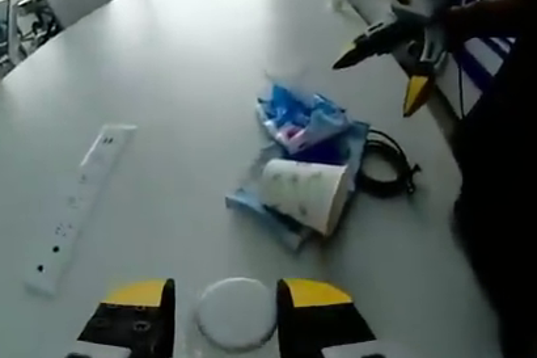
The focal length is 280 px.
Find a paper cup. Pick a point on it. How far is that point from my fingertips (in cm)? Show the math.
Where the fingertips would meet: pixel (240, 253), depth ≈ 12.4 cm
Paper cup: pixel (303, 190), depth ≈ 27.0 cm
Forward = object depth − fingertip depth = 27.0 − 12.4 = 14.6 cm
Right of the fingertips ≈ 6.0 cm
Down from the fingertips ≈ -0.7 cm
Straight-line distance = √(forward² + right² + down²) = √(14.6² + 6.0² + (-0.7)²) = 15.8 cm
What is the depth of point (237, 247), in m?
0.293
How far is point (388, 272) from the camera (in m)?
0.254
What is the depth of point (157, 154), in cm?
39.5
